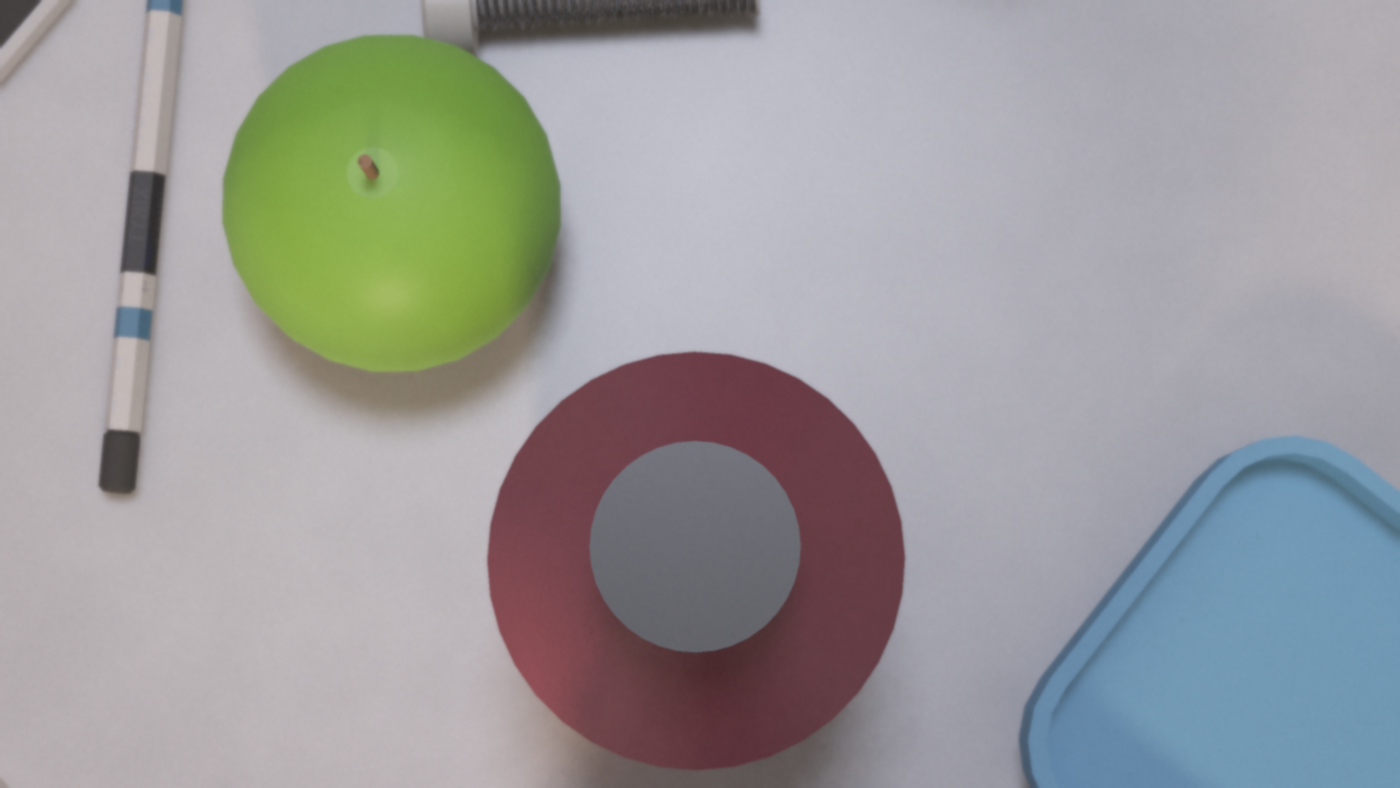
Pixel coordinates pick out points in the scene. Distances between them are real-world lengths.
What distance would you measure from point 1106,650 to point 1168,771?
26mm

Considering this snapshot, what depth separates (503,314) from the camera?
18.20 inches

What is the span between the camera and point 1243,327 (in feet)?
1.632

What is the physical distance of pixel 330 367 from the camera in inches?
19.57

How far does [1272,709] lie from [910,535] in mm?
78

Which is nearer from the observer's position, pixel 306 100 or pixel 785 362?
pixel 306 100

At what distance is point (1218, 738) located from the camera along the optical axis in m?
0.486

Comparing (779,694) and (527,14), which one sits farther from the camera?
(527,14)

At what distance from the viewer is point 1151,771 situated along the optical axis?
0.485 m

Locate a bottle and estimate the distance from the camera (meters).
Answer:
(696, 560), 0.355 meters

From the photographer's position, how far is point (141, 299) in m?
0.492

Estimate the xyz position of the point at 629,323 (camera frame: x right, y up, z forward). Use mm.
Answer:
(-14, 14, 498)

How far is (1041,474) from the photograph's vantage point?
1.622 feet

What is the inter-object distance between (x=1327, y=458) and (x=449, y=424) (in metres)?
0.171

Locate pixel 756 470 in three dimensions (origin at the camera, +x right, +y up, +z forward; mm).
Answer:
(8, -11, 357)

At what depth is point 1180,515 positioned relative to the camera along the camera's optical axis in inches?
18.83

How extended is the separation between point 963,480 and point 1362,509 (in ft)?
0.256

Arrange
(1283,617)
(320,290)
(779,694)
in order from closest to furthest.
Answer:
1. (779,694)
2. (320,290)
3. (1283,617)
